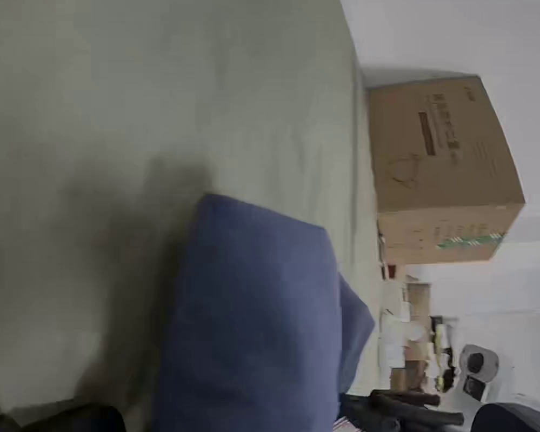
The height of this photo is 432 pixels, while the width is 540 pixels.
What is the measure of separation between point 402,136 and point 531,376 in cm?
286.4

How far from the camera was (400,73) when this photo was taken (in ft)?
3.581

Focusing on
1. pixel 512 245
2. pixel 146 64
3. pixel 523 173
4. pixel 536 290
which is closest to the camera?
pixel 146 64

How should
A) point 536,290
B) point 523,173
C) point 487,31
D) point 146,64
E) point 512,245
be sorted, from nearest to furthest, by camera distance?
point 146,64
point 487,31
point 523,173
point 512,245
point 536,290

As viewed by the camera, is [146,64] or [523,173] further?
[523,173]

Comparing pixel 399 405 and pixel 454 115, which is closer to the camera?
pixel 399 405

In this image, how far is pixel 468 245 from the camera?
1.016 metres

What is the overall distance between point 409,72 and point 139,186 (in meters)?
1.278

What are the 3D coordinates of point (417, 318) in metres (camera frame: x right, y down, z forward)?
(0.908, 0.614, 1.676)

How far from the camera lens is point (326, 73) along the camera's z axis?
413 millimetres

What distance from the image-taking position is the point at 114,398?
0.077 meters

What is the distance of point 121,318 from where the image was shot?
3.45 inches

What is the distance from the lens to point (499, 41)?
818 millimetres

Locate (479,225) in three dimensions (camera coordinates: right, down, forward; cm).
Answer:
(70.6, 1.0, 88.4)

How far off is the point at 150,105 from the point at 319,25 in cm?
42.5

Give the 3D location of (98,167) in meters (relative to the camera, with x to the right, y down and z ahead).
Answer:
(-0.053, -0.016, 0.087)

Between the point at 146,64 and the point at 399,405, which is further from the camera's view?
the point at 399,405

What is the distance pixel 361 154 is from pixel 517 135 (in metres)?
1.144

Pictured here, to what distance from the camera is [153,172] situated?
4.26 inches

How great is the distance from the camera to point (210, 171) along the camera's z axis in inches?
5.57

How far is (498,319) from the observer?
2.355m

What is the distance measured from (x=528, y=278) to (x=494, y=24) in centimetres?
243.0

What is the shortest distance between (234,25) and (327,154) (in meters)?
0.207
